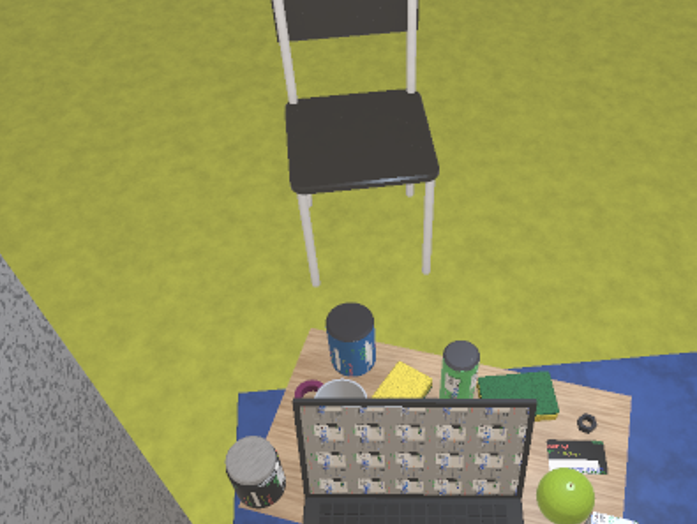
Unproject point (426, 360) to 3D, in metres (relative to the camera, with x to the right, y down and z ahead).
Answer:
(0.128, 0.163, 1.128)

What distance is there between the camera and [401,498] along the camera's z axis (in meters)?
0.968

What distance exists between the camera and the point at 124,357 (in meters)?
2.243

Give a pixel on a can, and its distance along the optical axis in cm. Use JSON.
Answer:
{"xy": [352, 339], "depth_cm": 103.4}

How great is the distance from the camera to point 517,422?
2.865 feet

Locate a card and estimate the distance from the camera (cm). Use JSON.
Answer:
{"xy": [577, 456], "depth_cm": 100.1}

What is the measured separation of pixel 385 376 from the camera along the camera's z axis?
1.113 metres

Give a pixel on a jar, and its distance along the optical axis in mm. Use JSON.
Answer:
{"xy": [254, 471], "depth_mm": 920}

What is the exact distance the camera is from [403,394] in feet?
3.478

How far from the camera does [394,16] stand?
2091 mm

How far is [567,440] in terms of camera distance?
3.343 feet

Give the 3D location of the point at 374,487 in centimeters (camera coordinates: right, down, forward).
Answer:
(3.7, 31.8, 95.8)

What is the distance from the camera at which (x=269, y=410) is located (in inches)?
42.85
